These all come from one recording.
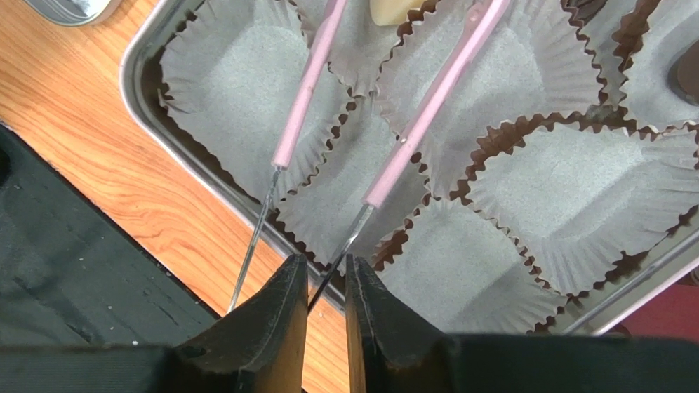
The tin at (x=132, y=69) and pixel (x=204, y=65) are 3 centimeters apart.
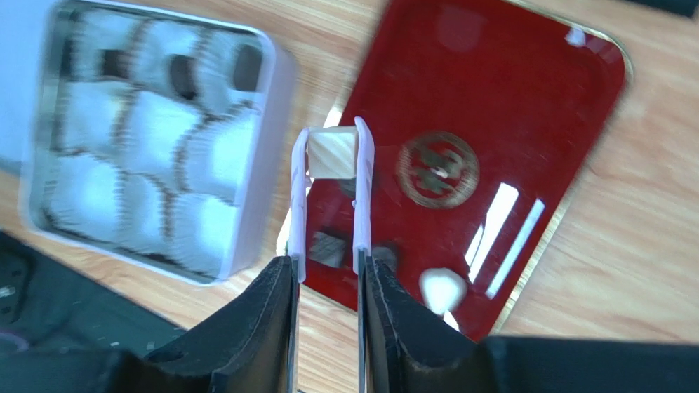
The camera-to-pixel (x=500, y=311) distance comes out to 32 centimeters.
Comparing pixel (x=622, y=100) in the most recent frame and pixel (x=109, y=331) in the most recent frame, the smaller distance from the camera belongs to pixel (x=622, y=100) in the most recent frame.
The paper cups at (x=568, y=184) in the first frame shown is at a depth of 18 centimeters.
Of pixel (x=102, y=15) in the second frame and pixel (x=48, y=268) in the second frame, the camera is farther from pixel (x=48, y=268) in the second frame.
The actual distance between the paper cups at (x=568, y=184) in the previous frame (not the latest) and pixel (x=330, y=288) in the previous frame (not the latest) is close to 10 centimeters.
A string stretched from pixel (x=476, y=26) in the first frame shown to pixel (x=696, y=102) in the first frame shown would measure 8 centimeters.
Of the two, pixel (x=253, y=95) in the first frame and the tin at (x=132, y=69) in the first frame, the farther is pixel (x=253, y=95) in the first frame.
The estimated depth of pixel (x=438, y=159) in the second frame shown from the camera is 33 centimeters.
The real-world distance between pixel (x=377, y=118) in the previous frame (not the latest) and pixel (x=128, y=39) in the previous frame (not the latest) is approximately 12 centimeters.
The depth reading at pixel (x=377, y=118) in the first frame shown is 18 centimeters.
